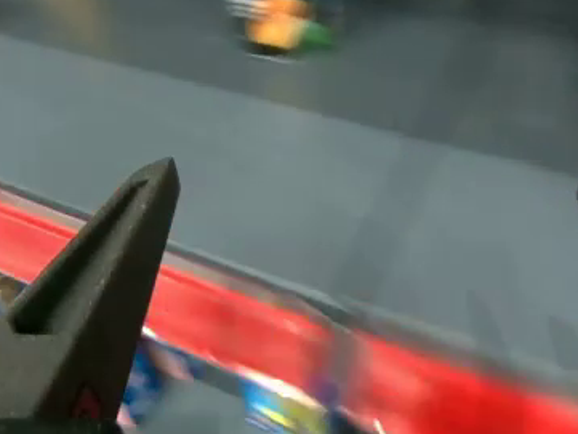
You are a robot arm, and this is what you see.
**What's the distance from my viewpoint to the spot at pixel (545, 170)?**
0.290 m

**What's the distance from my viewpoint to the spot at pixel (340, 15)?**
0.431 m

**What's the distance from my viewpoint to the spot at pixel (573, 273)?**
0.239 m

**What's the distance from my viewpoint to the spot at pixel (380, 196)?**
0.284 m

